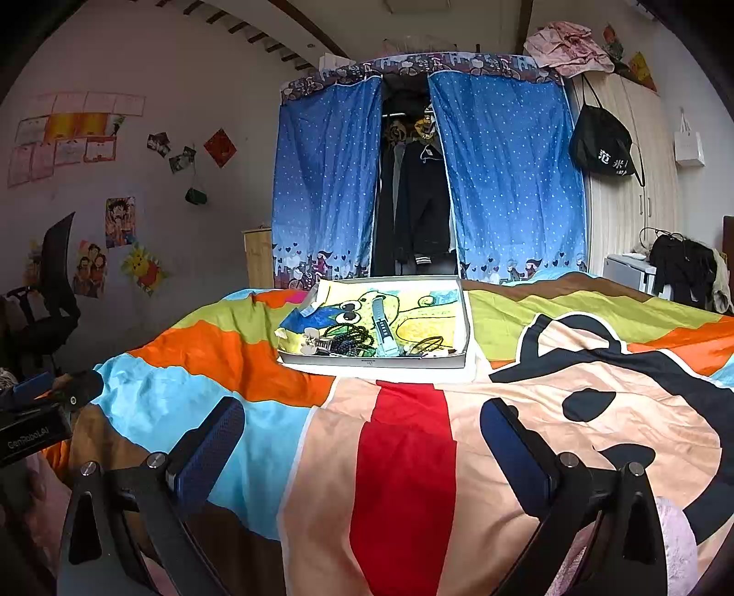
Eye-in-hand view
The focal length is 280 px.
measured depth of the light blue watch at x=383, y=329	48.0 cm
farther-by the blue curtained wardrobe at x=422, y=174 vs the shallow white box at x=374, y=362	74.5 cm
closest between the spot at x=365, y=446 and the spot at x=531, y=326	The spot at x=365, y=446
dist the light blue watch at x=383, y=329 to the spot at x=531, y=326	30.2 cm
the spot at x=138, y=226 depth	155.4 cm
